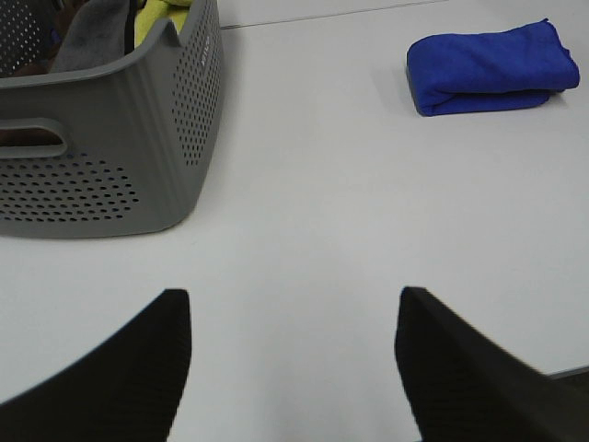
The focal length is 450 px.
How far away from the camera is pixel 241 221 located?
1.485ft

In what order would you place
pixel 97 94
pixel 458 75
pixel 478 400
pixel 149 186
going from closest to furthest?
1. pixel 478 400
2. pixel 97 94
3. pixel 149 186
4. pixel 458 75

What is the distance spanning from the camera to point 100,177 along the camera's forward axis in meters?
0.366

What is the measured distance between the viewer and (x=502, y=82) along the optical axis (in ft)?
1.667

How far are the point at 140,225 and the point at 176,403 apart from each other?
13.43 inches

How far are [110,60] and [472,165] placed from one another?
0.381 m

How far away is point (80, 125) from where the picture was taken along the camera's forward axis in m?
0.319

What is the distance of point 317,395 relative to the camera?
345 mm

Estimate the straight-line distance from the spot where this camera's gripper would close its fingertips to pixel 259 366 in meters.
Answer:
0.261

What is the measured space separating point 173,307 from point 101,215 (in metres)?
0.339

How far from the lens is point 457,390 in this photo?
0.084m

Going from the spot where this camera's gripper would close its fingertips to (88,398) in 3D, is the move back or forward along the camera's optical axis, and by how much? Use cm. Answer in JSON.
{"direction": "back", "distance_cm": 5.1}

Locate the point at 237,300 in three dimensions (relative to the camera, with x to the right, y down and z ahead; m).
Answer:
(-0.048, 0.087, 0.397)

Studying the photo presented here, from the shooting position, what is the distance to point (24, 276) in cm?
42.3

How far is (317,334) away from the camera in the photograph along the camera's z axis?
1.231 feet

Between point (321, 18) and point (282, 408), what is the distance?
0.554m

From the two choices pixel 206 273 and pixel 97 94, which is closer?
pixel 97 94

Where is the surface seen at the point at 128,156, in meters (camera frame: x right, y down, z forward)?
(-0.127, -0.035, 0.352)

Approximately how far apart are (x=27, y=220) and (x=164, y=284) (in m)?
0.136

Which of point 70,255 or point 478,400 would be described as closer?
point 478,400

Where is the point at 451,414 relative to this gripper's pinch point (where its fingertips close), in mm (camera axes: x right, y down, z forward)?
(30, 9, -33)

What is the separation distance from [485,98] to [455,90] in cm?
4.6

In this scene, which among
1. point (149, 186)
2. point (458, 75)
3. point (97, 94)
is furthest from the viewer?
point (458, 75)

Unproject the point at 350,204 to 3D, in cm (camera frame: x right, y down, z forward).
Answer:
(5.8, 0.4, 46.1)

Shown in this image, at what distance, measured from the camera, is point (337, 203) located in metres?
0.463

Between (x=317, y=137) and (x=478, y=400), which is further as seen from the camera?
(x=317, y=137)

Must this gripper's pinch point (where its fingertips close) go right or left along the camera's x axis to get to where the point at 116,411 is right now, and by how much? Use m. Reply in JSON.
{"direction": "left", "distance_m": 0.028}
